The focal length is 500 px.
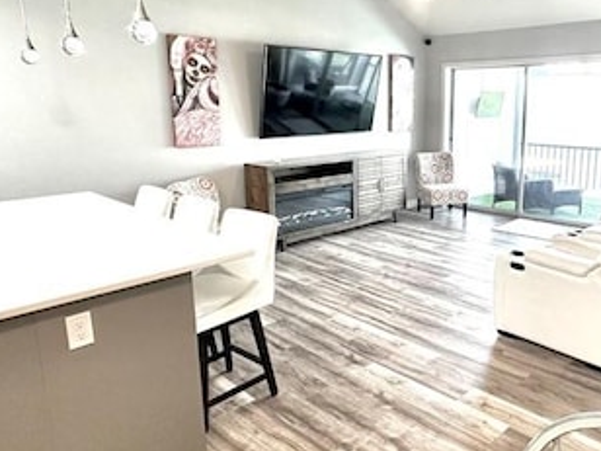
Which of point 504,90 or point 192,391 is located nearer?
point 192,391

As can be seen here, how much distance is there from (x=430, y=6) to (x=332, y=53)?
1.64 meters

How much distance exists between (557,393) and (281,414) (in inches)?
55.9

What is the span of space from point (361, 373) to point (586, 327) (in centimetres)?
129

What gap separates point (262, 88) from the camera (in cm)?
528

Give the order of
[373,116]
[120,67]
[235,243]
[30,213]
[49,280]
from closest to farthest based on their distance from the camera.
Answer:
1. [49,280]
2. [235,243]
3. [30,213]
4. [120,67]
5. [373,116]

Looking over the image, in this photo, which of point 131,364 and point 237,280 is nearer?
point 131,364

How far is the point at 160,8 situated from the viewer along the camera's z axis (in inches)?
184

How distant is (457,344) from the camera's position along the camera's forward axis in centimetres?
304

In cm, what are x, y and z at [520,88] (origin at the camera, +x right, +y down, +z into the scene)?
(296, -183, 615)

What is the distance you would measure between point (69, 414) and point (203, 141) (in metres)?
3.51

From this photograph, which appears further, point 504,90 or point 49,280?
point 504,90

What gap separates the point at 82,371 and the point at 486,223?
5.21 metres

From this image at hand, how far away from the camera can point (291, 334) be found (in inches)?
132

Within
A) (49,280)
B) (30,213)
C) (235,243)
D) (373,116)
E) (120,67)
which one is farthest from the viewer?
(373,116)

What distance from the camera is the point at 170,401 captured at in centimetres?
215

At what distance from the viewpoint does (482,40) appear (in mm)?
6280

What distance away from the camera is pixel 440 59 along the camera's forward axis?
6.85 meters

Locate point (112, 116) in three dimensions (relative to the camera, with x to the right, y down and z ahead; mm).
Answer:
(-1514, -944, 4622)

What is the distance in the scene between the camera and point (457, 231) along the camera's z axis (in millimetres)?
5740

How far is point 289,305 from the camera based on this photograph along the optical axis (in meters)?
3.85

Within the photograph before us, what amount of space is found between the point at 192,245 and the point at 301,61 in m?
3.72

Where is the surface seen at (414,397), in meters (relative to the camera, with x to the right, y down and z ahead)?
(0.62, 0.89, 2.56)
